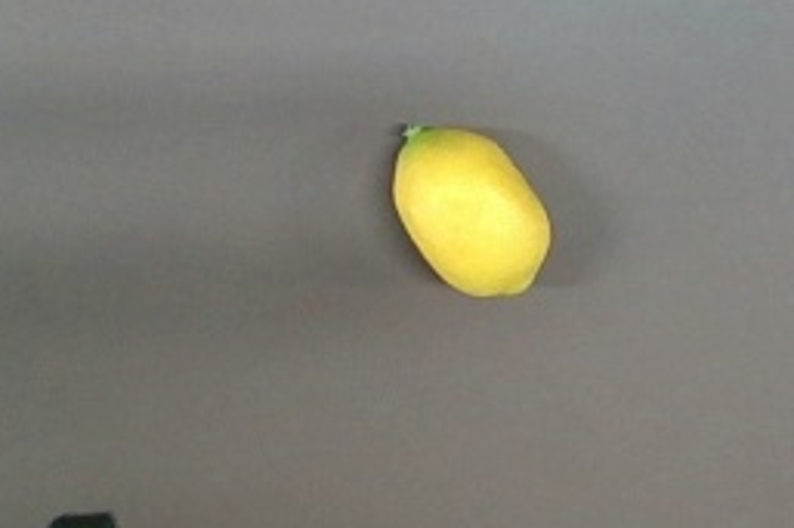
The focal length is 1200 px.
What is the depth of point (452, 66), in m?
0.595
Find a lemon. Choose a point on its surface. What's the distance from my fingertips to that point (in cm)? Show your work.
Where the fingertips would meet: at (475, 526), depth ≈ 16.4 cm
Lemon: at (474, 217), depth ≈ 54.7 cm
Forward = object depth − fingertip depth = 54.7 − 16.4 = 38.3 cm
Right of the fingertips ≈ -2.6 cm
Down from the fingertips ≈ -0.2 cm
Total distance = √(forward² + right² + down²) = √(38.3² + (-2.6)² + (-0.2)²) = 38.4 cm
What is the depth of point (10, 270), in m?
0.602
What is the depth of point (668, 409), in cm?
61.5
